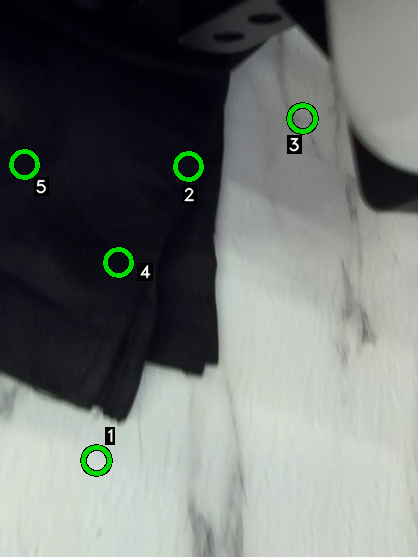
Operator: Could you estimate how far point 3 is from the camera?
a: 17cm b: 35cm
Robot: b
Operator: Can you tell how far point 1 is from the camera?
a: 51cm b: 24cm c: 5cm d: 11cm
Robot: b
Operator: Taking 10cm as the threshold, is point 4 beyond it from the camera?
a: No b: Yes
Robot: b
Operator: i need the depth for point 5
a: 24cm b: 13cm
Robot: a
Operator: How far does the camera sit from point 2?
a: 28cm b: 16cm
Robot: a
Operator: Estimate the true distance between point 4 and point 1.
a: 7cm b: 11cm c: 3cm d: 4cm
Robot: a
